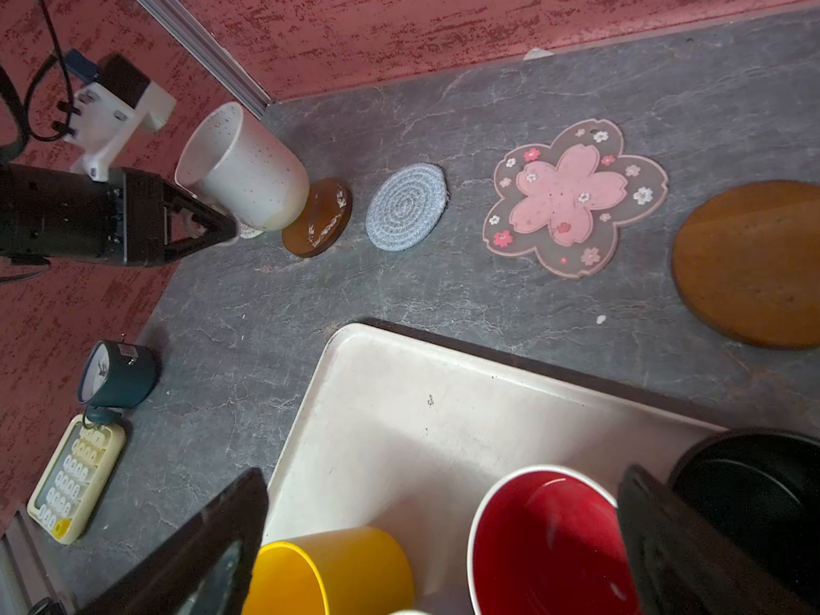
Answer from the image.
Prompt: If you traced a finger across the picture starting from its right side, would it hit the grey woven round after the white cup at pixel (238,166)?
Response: no

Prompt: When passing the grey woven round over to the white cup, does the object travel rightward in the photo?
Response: no

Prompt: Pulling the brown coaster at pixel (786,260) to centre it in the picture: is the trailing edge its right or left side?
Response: right

